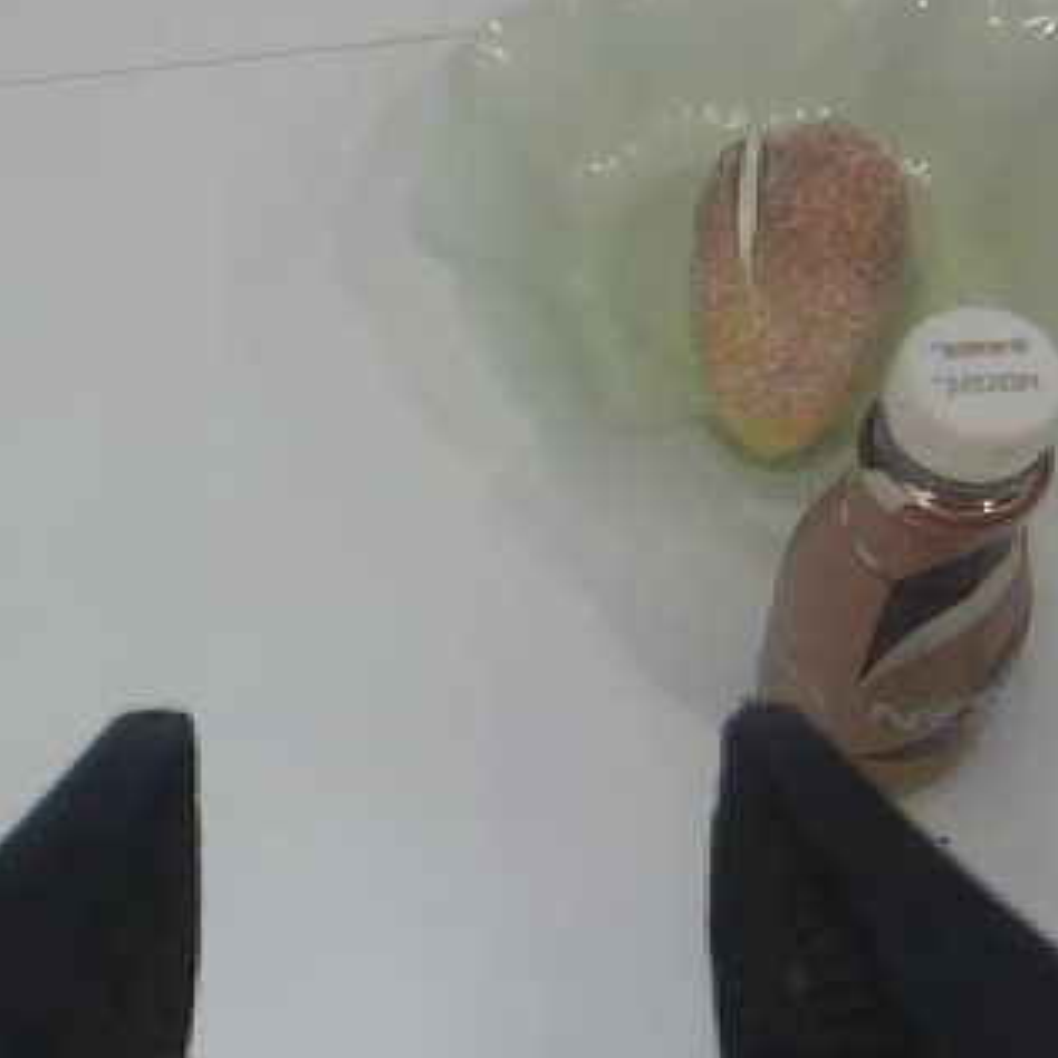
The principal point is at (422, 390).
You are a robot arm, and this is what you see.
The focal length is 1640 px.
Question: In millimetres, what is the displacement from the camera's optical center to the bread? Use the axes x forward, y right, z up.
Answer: (460, 103, 31)

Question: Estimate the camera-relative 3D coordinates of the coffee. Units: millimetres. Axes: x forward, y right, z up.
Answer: (337, 102, -32)

